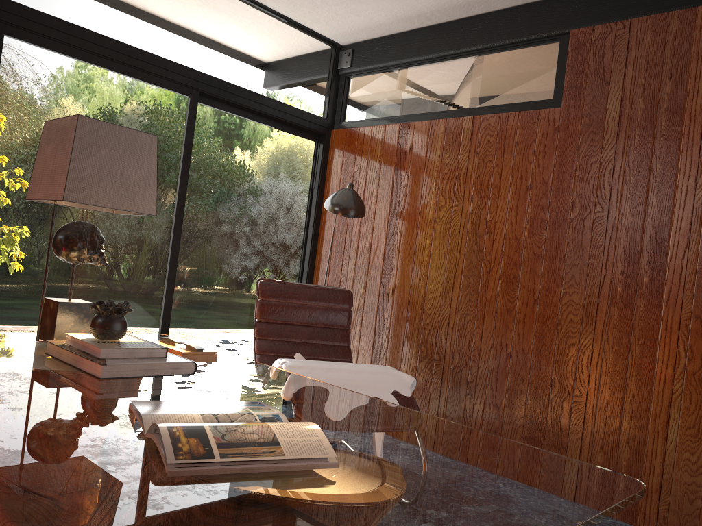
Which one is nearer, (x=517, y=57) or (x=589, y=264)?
(x=589, y=264)

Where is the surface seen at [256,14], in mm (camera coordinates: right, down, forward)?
(-592, -1553, 3789)

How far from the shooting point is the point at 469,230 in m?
3.47

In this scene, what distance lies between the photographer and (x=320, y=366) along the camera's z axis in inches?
108

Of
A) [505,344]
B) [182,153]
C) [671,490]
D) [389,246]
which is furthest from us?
[389,246]

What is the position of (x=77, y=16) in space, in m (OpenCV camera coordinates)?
(-1.35, -1.22, 3.01)

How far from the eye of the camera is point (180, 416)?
121 cm

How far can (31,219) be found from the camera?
293 centimetres

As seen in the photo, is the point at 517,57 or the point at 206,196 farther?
the point at 206,196

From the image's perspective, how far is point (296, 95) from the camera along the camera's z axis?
408 cm

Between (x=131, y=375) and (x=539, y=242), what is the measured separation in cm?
225

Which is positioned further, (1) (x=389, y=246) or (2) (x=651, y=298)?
(1) (x=389, y=246)

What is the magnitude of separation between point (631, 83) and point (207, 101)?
2319 mm

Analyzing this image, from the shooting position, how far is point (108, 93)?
10.4ft

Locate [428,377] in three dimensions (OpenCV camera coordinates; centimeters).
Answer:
(46, 67, 356)

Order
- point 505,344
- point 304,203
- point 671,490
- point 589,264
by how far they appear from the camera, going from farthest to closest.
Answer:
point 304,203 > point 505,344 > point 589,264 > point 671,490

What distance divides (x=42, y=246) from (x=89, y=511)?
2518 millimetres

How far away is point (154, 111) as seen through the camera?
3349 mm

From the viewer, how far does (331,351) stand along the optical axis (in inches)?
137

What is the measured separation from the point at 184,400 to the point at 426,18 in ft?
9.98

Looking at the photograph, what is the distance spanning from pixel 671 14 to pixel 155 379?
2774 mm

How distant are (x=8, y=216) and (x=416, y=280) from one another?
7.21 feet

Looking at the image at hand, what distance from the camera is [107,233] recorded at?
3.21 m
